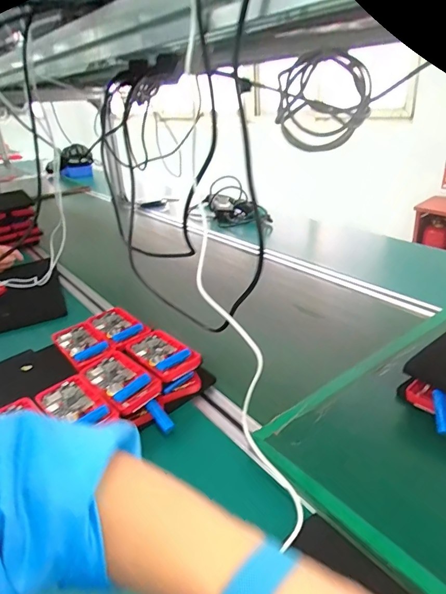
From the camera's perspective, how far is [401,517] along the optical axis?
426 millimetres

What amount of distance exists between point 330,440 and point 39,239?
1.086 meters

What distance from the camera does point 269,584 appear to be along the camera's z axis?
200mm

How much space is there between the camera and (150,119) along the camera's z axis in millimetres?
1038

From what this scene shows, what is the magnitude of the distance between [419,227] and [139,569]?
225.1cm

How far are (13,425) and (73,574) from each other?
0.088 meters

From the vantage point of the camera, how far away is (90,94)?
1.564 metres

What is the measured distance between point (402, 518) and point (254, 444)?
167mm

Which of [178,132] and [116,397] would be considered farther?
[178,132]

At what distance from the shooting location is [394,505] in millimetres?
432

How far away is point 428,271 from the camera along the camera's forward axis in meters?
1.916

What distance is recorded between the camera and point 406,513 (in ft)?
1.398

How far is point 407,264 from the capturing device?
2107mm

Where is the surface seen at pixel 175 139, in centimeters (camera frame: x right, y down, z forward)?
(-13.9, -45.9, 119.8)

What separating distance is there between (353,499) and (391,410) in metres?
0.118

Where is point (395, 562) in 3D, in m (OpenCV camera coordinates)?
(0.147, 0.226, 0.350)

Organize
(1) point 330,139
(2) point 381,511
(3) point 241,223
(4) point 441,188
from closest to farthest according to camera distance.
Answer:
(2) point 381,511 < (1) point 330,139 < (3) point 241,223 < (4) point 441,188

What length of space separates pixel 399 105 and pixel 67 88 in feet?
5.564

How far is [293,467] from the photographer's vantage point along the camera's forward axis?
44.4 cm

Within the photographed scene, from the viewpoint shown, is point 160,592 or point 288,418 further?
point 288,418

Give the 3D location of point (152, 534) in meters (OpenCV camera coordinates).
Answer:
(-0.038, 0.128, 0.221)

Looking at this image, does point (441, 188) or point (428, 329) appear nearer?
point (428, 329)

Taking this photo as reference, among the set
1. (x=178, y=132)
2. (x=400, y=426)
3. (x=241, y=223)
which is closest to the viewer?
(x=400, y=426)
